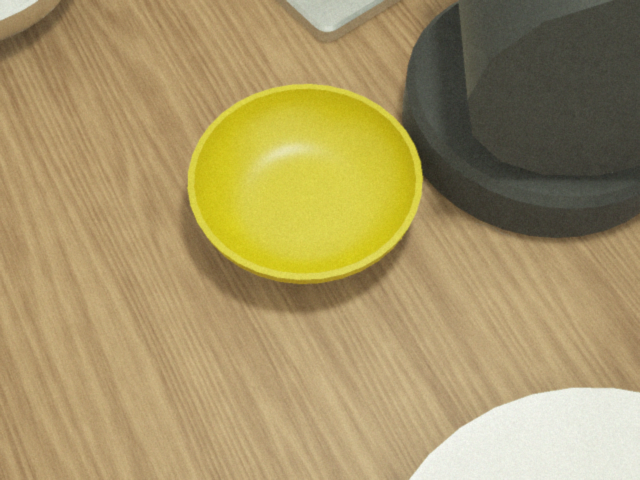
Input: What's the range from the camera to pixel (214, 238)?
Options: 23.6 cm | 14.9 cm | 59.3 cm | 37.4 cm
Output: 37.4 cm
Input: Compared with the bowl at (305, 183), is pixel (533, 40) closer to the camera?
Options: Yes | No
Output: Yes
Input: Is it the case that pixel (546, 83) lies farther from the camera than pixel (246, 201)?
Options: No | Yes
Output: No
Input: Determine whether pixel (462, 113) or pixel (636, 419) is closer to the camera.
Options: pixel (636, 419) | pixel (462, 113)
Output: pixel (636, 419)
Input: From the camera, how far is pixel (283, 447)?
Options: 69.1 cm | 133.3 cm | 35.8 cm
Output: 35.8 cm
